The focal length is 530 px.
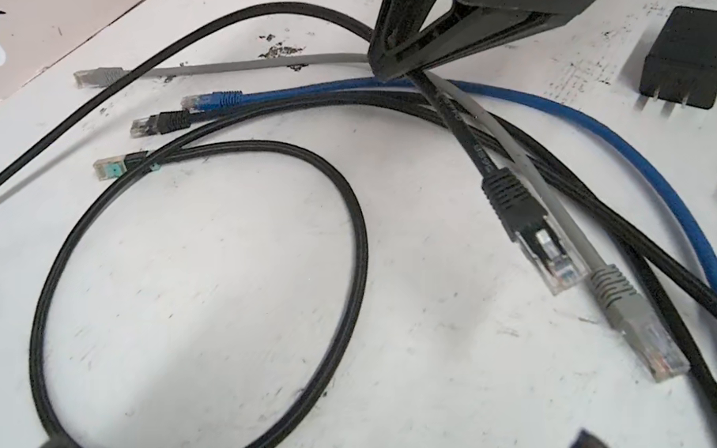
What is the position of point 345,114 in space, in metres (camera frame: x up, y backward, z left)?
(0.067, -0.341, 0.009)

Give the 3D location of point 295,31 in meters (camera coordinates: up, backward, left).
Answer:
(0.148, -0.418, 0.053)

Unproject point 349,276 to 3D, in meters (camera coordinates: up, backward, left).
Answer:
(-0.022, -0.264, 0.006)

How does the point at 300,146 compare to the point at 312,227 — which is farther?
the point at 300,146

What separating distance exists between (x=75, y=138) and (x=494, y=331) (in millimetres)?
323

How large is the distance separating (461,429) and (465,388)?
15 millimetres

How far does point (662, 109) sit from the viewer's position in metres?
0.295

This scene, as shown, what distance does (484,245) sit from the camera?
26.2 centimetres

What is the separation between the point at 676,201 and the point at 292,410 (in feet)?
0.610

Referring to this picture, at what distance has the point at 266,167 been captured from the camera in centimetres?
32.3

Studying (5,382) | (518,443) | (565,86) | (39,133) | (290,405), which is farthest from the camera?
(39,133)

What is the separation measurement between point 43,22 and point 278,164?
0.343 meters

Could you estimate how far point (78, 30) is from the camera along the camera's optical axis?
513 millimetres

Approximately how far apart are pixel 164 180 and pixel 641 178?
0.269 m

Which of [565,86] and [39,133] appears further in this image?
[39,133]

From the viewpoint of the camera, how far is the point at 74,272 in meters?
0.298

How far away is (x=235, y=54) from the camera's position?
1.361ft

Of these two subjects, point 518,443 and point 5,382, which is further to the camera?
point 5,382

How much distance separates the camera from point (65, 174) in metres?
0.356

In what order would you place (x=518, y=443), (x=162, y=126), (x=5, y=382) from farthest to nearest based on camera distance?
(x=162, y=126) > (x=5, y=382) > (x=518, y=443)

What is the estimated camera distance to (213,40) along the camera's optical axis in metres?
0.433

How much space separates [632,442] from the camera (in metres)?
0.203
